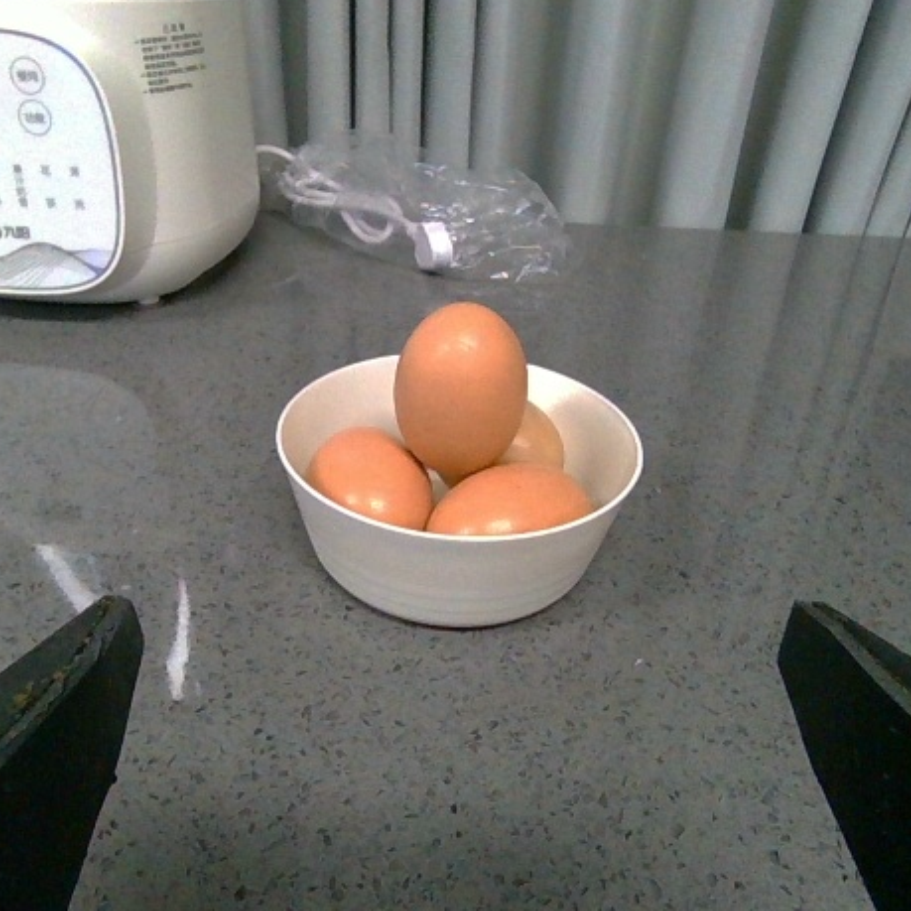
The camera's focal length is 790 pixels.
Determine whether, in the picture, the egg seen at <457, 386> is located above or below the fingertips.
Above.
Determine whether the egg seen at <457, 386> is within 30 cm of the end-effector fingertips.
Yep.
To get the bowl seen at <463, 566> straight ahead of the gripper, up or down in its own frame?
Down.
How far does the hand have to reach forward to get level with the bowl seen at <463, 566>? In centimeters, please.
10 cm.
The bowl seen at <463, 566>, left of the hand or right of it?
Right.
